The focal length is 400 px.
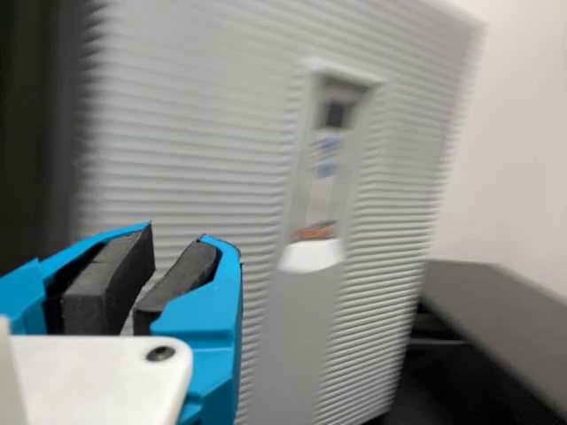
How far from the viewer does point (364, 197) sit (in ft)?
1.063

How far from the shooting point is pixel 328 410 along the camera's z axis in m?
0.369

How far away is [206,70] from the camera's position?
0.234 m

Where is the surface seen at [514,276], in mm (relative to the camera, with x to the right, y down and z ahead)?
(351, 100, 602)

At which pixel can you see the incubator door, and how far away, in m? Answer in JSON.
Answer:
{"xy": [213, 159], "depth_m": 0.250}

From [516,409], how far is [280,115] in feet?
1.559

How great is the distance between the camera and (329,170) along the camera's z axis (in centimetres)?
30.0

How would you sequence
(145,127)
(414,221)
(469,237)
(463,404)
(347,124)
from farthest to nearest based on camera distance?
(469,237), (463,404), (414,221), (347,124), (145,127)

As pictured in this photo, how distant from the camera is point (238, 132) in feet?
0.832

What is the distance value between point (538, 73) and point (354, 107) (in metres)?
0.464

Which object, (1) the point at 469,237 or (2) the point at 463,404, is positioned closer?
(2) the point at 463,404

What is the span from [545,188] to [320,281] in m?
0.504

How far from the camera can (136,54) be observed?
0.216m

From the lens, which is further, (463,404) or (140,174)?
(463,404)

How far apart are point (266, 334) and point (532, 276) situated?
1.809 ft

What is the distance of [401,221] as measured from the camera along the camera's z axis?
1.167 feet

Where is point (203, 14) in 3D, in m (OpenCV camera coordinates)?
(-0.043, -0.110, 0.226)

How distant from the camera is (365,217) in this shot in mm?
331
